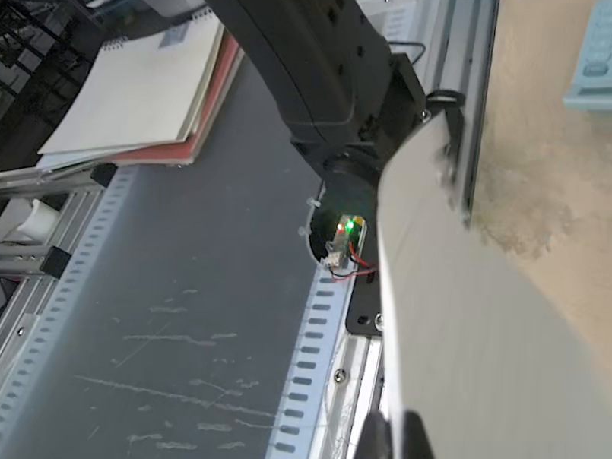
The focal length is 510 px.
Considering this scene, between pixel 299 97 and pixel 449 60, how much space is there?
0.300 meters

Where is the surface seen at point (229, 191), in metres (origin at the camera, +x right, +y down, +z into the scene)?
(-0.078, -0.042, 0.582)

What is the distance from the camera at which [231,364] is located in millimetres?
473

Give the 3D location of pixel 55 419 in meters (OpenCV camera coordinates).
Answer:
(-0.237, 0.167, 0.575)

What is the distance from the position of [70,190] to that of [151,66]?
0.666 ft

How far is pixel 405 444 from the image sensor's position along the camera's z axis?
0.286 ft

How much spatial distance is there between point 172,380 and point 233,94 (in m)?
0.334

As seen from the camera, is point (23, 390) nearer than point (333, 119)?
No

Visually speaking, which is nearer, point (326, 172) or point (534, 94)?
point (326, 172)

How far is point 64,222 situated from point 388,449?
0.751 m

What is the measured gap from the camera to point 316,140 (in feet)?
0.887

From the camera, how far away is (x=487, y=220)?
38.5 centimetres

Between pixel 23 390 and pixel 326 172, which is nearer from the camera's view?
pixel 326 172

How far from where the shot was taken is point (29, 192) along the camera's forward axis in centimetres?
83.2

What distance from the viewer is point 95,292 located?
25.03 inches

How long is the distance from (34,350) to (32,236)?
0.178 meters

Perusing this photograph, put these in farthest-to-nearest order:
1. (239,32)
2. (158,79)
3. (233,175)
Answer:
(158,79) → (233,175) → (239,32)

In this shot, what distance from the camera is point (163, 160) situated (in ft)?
2.149

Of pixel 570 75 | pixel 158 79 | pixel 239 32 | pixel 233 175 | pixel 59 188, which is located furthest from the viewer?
pixel 59 188

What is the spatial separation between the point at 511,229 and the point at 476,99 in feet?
0.441

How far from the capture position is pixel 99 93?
30.31 inches

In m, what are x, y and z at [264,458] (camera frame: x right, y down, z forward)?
(-0.026, 0.155, 0.413)

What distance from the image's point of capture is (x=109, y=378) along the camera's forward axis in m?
0.555
